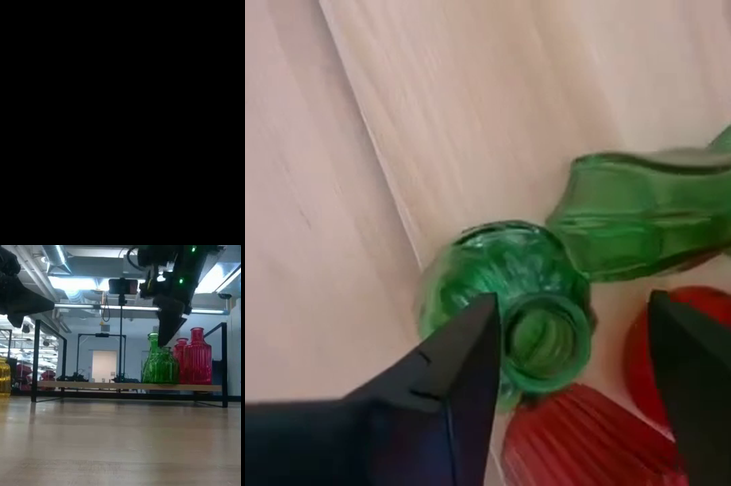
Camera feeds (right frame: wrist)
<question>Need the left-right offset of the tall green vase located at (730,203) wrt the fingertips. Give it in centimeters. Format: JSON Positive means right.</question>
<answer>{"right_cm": 5.2}</answer>
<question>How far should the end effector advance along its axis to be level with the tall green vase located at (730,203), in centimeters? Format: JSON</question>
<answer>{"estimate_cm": 3.6}</answer>
